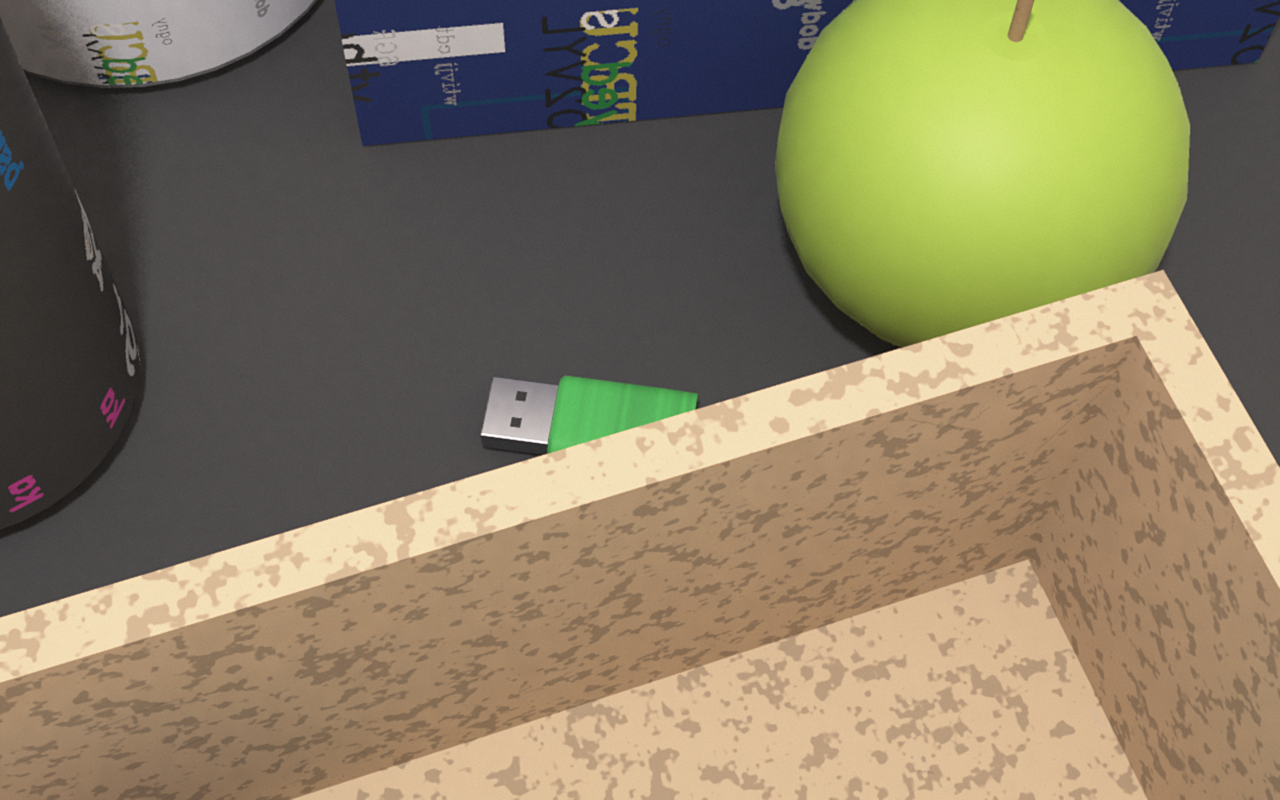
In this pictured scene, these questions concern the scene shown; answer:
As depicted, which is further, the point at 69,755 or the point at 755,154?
the point at 755,154

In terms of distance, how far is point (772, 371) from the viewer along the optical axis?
32.6cm

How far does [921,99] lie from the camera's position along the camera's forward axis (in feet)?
0.919

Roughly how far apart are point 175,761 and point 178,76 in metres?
0.151

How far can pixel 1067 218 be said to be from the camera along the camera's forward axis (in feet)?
0.915

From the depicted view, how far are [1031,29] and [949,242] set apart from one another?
0.036m

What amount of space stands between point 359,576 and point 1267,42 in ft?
0.770

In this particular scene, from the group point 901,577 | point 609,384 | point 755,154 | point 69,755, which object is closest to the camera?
point 69,755

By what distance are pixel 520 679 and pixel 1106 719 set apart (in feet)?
0.313

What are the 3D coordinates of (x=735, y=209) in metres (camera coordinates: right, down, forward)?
(0.018, -0.036, 0.343)

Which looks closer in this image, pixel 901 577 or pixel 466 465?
pixel 901 577

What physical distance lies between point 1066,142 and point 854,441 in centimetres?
6.9

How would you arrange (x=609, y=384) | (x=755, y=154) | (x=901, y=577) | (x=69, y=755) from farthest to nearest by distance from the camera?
(x=755, y=154) → (x=609, y=384) → (x=901, y=577) → (x=69, y=755)

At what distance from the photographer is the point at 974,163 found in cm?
27.7

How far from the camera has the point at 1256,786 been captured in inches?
9.69

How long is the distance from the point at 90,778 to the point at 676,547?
8.7cm

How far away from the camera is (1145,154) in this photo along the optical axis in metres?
0.283

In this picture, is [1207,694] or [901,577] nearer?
[1207,694]

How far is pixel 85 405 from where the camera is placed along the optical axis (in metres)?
0.295

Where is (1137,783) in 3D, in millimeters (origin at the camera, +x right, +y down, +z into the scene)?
(79, 61, 286)

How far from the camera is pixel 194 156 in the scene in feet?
1.140

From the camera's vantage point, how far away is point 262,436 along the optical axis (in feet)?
1.042

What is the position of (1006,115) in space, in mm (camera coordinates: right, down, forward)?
(56, -44, 277)
